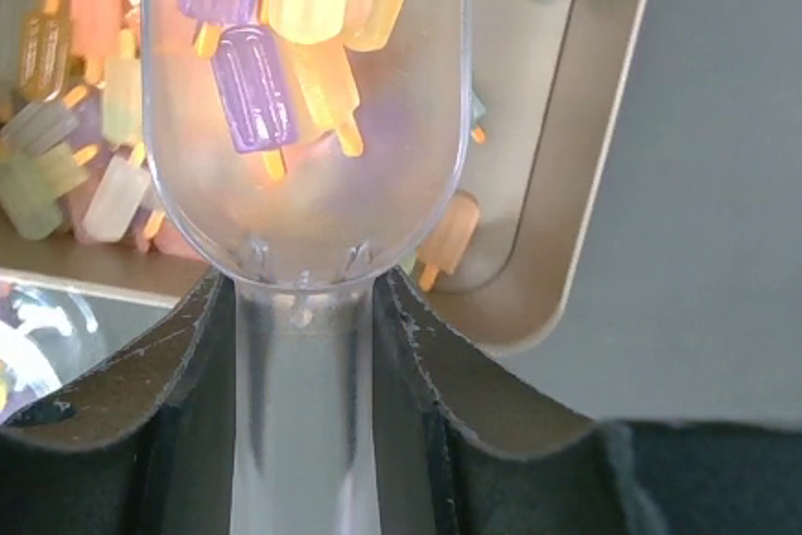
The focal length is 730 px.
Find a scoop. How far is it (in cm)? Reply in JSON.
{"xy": [301, 242], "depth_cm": 13.0}
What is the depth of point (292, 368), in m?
0.125
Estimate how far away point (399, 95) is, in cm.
13.5
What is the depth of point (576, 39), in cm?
24.3
